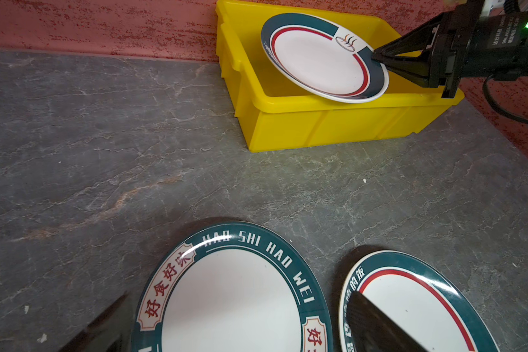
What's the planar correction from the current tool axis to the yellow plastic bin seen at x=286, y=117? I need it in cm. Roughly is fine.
6 cm right and 3 cm up
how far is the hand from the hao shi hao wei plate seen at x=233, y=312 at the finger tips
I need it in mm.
138 mm
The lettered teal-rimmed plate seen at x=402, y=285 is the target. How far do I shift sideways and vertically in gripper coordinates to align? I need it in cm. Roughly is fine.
19 cm right and 13 cm down
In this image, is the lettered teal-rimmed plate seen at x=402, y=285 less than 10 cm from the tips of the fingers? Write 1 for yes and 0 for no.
0
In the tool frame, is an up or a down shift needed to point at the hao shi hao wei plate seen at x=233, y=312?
down
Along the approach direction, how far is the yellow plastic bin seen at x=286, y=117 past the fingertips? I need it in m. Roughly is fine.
0.22 m
